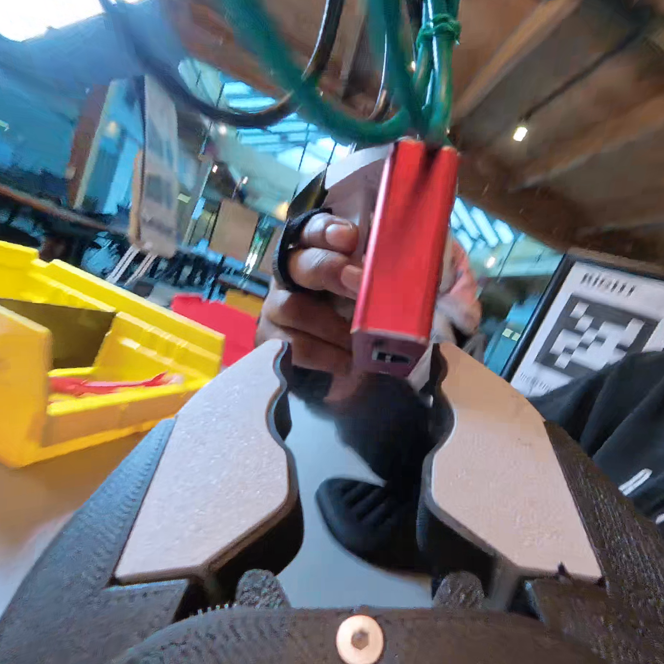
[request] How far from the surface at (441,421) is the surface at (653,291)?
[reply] 749 millimetres
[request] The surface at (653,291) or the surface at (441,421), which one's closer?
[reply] the surface at (441,421)
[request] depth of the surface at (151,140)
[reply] 1094 millimetres
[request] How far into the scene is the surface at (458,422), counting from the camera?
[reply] 87 millimetres
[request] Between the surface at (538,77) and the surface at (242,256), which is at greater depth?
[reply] the surface at (538,77)
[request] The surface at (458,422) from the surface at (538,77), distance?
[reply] 4483 millimetres
